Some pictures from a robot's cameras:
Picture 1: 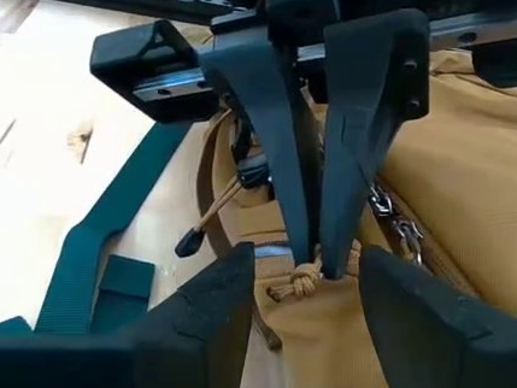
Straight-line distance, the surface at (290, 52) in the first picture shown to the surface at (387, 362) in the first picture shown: 0.102 m.
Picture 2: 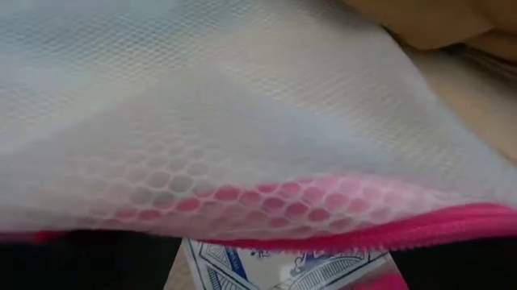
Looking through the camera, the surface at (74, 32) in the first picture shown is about 0.373 m away.
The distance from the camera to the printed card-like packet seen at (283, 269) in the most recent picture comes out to 0.117 m.
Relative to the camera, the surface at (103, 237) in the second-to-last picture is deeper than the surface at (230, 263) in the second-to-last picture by 0.143 m.
